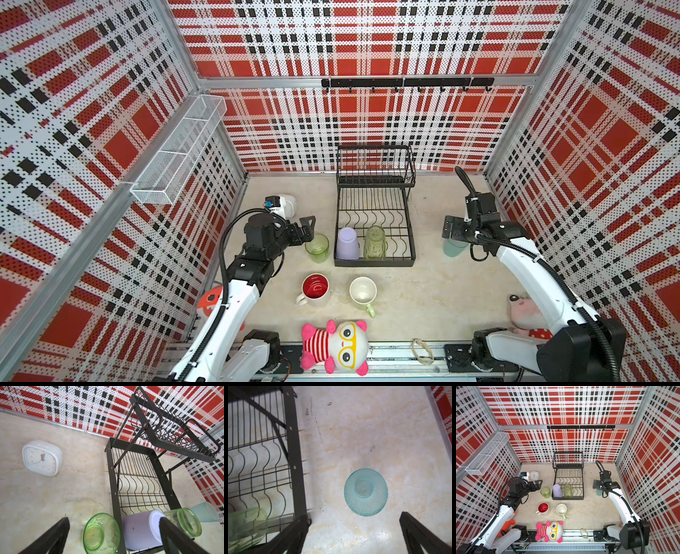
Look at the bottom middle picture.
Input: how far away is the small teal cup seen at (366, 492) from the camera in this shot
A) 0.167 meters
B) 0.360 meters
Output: A) 0.167 meters
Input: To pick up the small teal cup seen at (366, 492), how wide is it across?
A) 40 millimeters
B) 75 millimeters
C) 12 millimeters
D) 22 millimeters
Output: B) 75 millimeters
